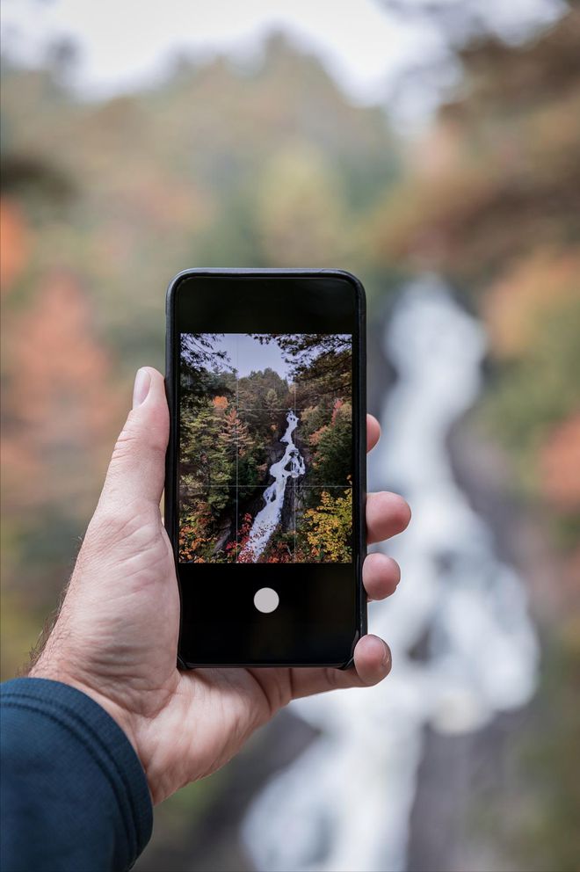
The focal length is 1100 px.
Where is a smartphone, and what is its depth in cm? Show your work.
Position in the image: (267, 466)
Edge pixels: (260, 269), (271, 663)
Size in pixels = sqrt((271 - 260)**2 + (663 - 269)**2) = 394 px
Actual size ~ 14.6 cm
Distance = focal length * actual size / size in pixels = 1100 * 14.6 / 394 = 40.8 cm
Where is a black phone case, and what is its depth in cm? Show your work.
Position in the image: (358, 443)
Edge pixels: (252, 271), (301, 664)
Size in pixels = sqrt((301 - 252)**2 + (664 - 271)**2) = 396 px
Actual size ~ 14.6 cm
Distance = focal length * actual size / size in pixels = 1100 * 14.6 / 396 = 40.6 cm
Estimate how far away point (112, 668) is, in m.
0.379
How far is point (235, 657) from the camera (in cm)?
39.7
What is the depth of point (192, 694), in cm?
39.9
